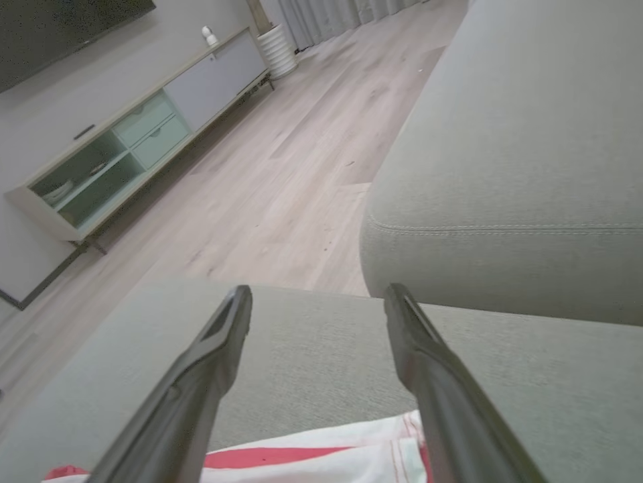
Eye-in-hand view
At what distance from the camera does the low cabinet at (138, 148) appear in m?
2.00 metres
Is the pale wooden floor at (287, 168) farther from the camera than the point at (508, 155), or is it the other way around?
the pale wooden floor at (287, 168)
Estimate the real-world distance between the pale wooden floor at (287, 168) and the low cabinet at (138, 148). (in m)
1.05 metres
